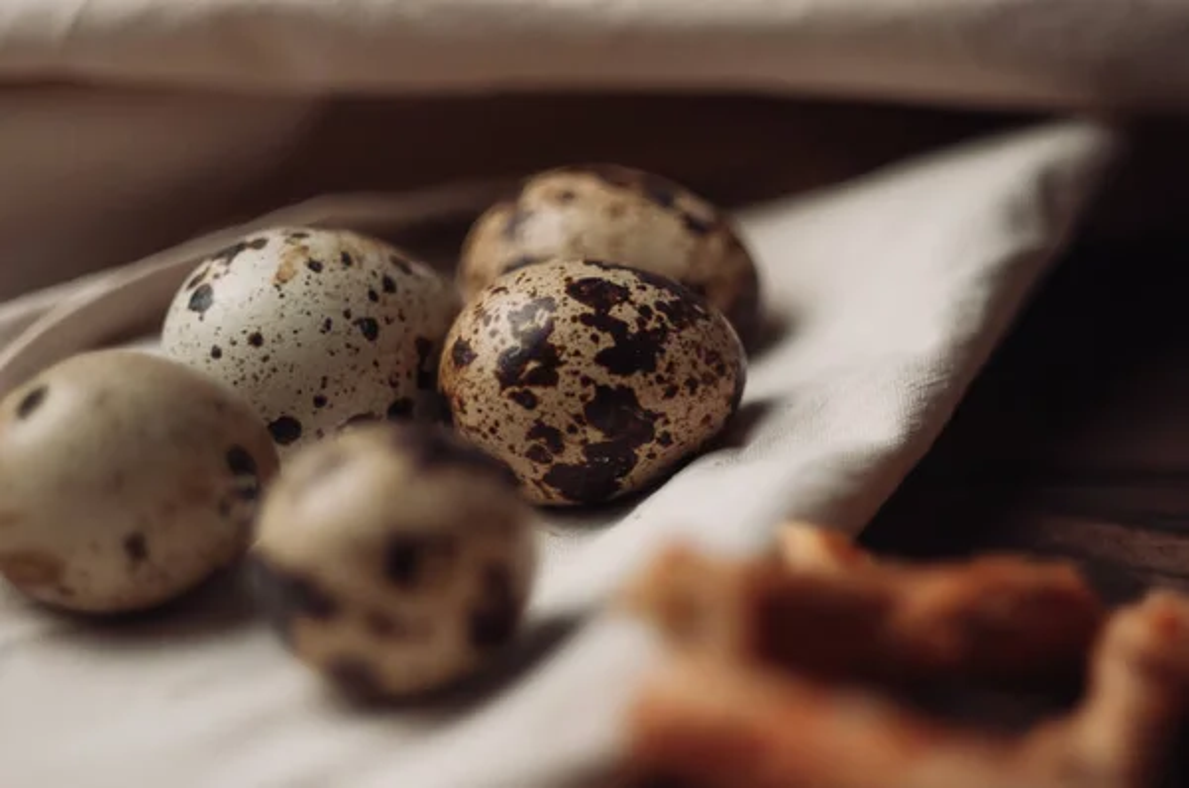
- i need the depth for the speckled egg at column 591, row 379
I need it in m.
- 0.230 m
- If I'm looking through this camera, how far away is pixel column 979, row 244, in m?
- 0.274 m
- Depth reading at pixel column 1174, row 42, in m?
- 0.296 m
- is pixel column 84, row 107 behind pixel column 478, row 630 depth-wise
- yes
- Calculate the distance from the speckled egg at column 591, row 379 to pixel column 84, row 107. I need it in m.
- 0.106 m
